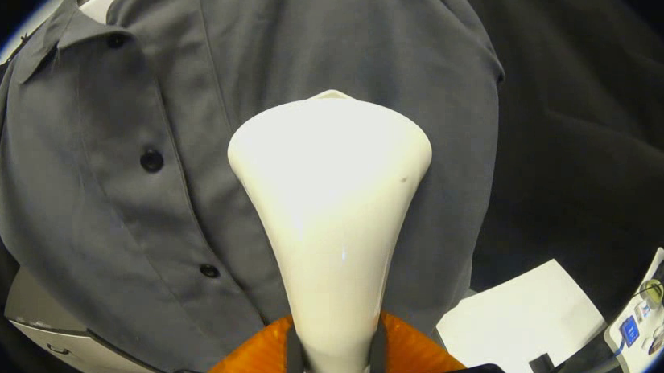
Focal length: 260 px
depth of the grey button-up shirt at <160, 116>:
0.125 m
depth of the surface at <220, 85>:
0.131 m
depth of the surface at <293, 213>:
0.113 m
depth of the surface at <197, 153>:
0.139 m
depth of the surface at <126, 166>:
0.131 m
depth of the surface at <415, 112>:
0.150 m
